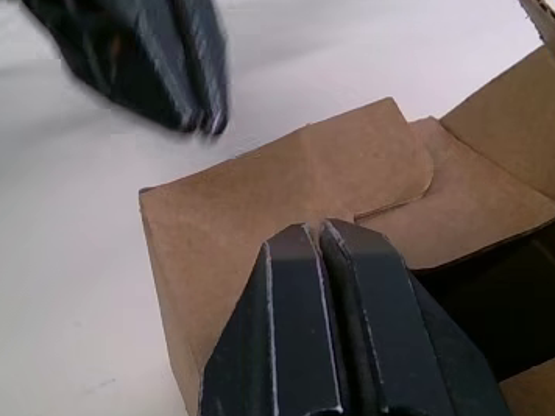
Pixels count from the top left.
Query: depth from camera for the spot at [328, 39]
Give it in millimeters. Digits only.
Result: 254
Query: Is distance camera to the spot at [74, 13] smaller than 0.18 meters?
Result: yep
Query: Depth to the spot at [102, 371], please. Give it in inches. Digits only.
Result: 6.5
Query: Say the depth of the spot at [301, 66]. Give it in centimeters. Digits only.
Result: 24.1
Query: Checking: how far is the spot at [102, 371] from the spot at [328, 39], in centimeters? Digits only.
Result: 15.9
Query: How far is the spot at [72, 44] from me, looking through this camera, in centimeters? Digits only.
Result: 11.6
